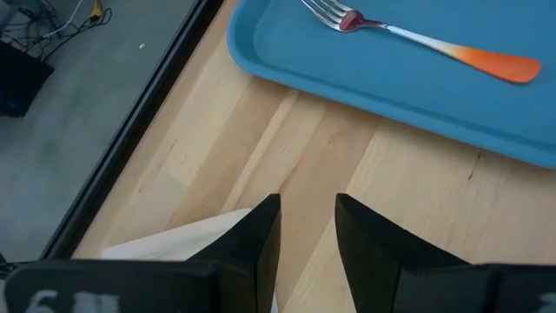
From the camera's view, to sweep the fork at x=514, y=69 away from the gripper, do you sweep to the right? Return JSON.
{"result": "yes"}
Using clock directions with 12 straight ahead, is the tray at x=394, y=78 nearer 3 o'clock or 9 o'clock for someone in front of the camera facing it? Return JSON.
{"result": "9 o'clock"}
